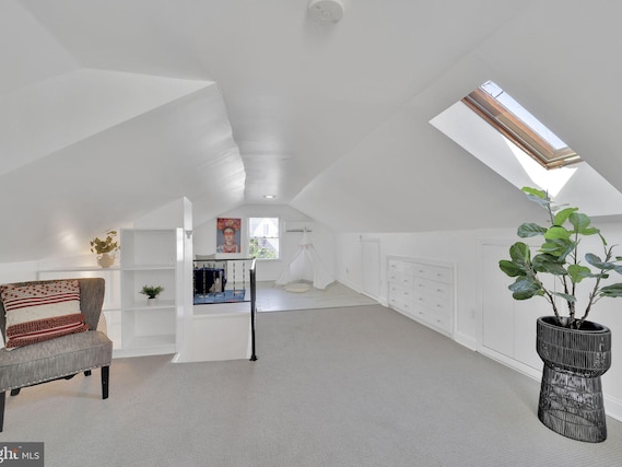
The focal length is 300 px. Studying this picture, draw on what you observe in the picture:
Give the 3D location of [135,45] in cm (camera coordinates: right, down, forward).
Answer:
(-81, -87, 142)

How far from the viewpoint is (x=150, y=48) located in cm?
144

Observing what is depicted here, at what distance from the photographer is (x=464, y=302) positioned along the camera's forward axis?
361cm

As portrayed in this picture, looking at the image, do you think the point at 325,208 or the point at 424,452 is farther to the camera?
the point at 325,208

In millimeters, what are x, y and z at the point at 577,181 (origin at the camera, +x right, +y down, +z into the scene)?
(1934, -380, 2139)

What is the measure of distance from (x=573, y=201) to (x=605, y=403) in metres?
1.50

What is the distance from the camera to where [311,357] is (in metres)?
3.24

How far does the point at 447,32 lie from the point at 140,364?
3743mm

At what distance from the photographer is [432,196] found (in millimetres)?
3260

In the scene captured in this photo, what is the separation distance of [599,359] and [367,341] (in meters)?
2.23

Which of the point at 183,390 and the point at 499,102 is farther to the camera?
the point at 183,390

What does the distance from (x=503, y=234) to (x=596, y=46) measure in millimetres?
2148

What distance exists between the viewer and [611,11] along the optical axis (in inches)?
42.2

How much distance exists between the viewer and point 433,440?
187 centimetres

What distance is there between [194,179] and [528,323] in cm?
373

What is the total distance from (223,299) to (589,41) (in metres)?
5.93

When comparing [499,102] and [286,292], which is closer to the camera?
[499,102]

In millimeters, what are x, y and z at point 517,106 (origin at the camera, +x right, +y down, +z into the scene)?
(1449, -888, 2079)

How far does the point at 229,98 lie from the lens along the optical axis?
2.01 metres

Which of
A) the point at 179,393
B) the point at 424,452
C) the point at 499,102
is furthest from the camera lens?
the point at 179,393

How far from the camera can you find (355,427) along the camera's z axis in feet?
6.60

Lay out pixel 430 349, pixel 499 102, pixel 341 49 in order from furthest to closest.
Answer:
pixel 430 349 → pixel 499 102 → pixel 341 49

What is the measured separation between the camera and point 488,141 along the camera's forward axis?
7.61 ft
